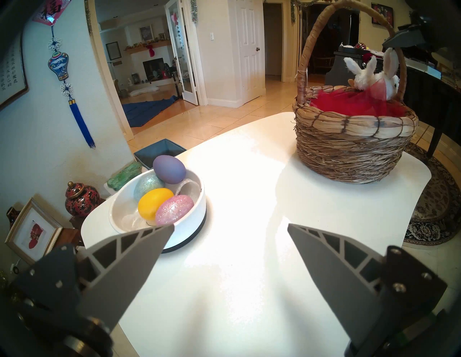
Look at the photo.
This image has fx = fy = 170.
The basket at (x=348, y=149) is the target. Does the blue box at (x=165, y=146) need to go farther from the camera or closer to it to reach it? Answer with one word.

Closer.

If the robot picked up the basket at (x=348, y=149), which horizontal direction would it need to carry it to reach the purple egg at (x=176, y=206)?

Left.

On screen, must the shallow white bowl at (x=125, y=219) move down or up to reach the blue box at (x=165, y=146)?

Up.

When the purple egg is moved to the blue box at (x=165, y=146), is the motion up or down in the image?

Up.

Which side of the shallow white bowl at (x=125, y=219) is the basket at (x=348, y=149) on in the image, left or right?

Right.

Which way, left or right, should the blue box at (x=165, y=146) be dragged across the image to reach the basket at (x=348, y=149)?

Right.

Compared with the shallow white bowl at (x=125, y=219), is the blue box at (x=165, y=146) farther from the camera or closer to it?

Farther.

